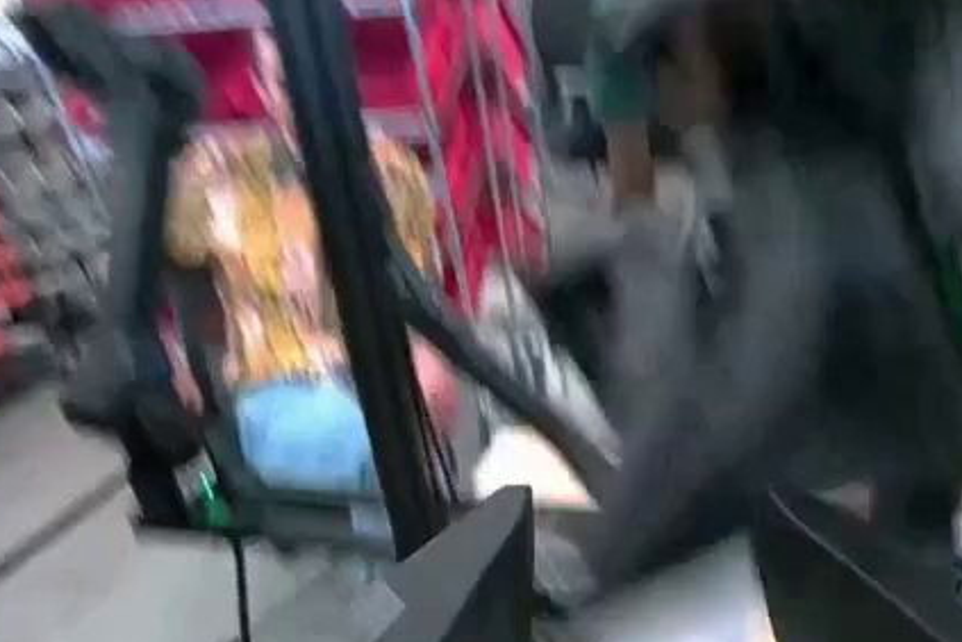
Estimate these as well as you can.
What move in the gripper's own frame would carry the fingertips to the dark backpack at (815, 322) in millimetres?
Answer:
30 millimeters right, 22 millimeters up and 29 millimeters forward to get there.
